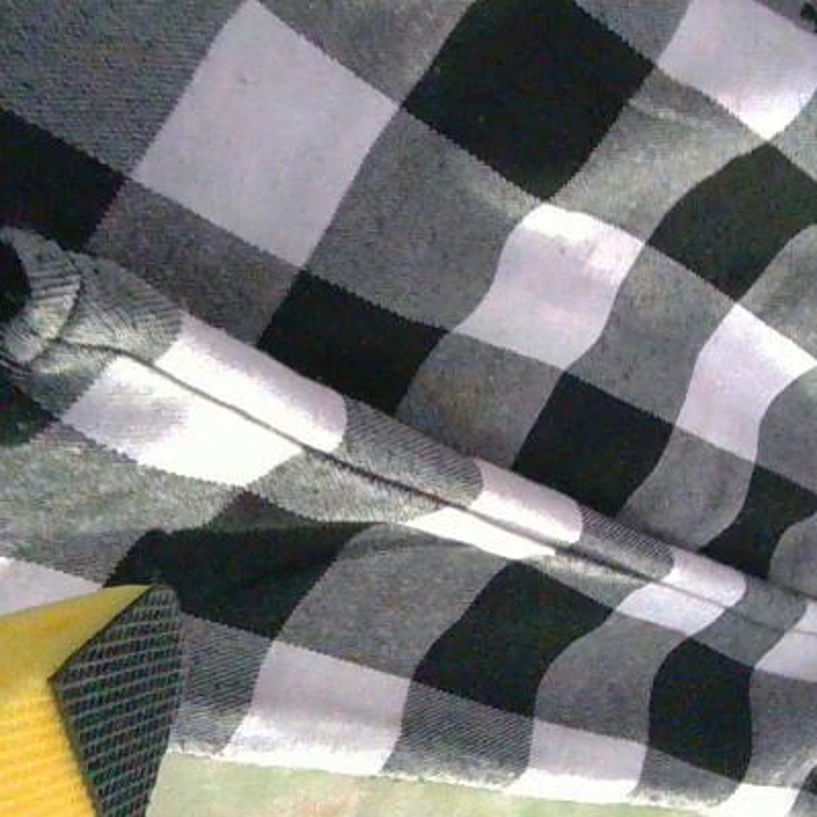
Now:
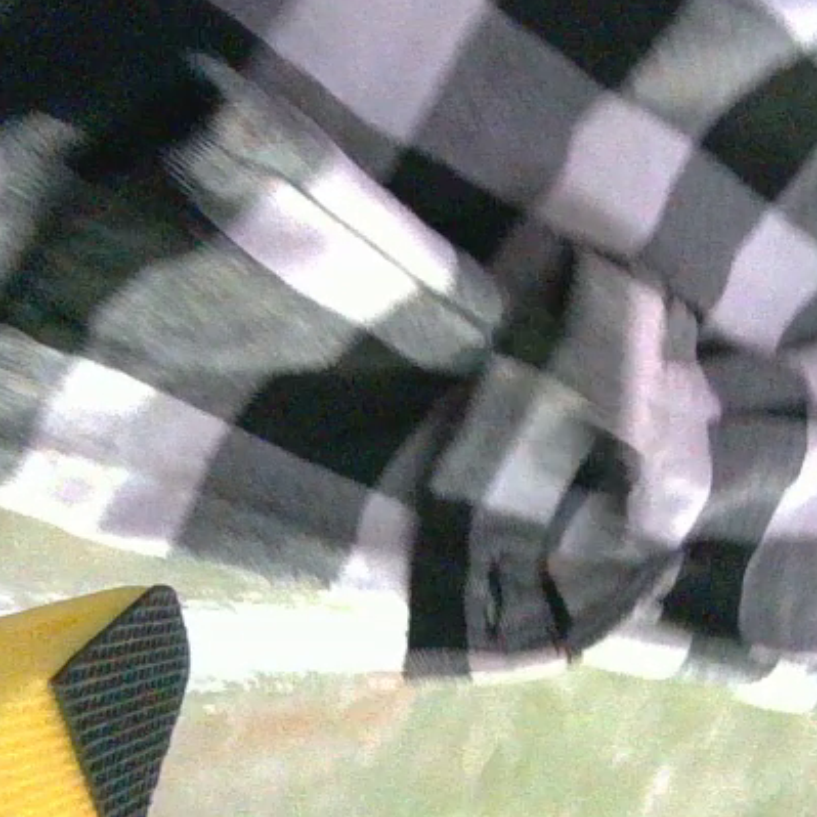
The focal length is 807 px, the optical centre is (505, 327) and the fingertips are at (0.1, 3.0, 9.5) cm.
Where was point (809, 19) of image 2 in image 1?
[772, 107]
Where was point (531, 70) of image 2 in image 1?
[450, 181]
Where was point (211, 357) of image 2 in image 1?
[70, 521]
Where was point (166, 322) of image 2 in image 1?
[9, 494]
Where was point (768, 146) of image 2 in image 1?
[728, 245]
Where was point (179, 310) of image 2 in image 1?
[21, 483]
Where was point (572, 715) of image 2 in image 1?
out of view
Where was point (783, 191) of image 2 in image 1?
[746, 291]
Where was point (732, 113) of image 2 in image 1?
[684, 213]
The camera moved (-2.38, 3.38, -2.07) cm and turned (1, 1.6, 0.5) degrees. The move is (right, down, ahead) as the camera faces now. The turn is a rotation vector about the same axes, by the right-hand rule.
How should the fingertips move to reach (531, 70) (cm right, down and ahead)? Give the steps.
Match in image 1: (450, 181)
Lens distortion: small
With the camera's turn undone = (450, 181) rotated by (-1, -1.6, -0.5) degrees = (426, 196)
Parallax in y = 196 - 70 = 126 px
Pixels from centre = 196 - 327 = -131 px
Depth = (focal length × move down - pixels from centre × move ahead) / parallax = (807 × 3.38 - (-131) × (-2.07)) / 126 = (2727.66 - 271.17) / 126 = 2456.49 / 126 = 19.5 cm
Right of the camera = (x - centre x) × depth / focal length = (531 - 505) × 19.5 / 807 = 0.6 cm
Down from the camera = (y - centre y) × depth / focal length = (70 - 327) × 19.5 / 807 = -6.2 cm
Offset = (right, down, depth) - fingertips = (0.6, -6.2, 19.5) - (0.1, 3.0, 9.5) = (0.5, -9.2, 10.0) cm
Would closing now pinch that exact spot? no
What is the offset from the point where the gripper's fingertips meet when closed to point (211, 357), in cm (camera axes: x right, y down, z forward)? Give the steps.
Match in image 1: (70, 521)
Lens distortion: small
With the camera's turn undone = (70, 521) rotated by (-1, -1.6, -0.5) degrees = (40, 543)
Parallax in y = 543 - 357 = 186 px
Pixels from centre = 543 - 327 = 216 px
Depth = (focal length × move down - pixels from centre × move ahead) / parallax = (807 × 3.38 - 216 × (-2.07)) / 186 = (2727.66 - (-447.12)) / 186 = 3174.78 / 186 = 17.1 cm
Right of the camera = (x - centre x) × depth / focal length = (211 - 505) × 17.1 / 807 = -6.2 cm
Down from the camera = (y - centre y) × depth / focal length = (357 - 327) × 17.1 / 807 = 0.6 cm
Offset = (right, down, depth) - fingertips = (-6.2, 0.6, 17.1) - (0.1, 3.0, 9.5) = (-6.3, -2.4, 7.6) cm
Would closing now pinch that exact spot? no
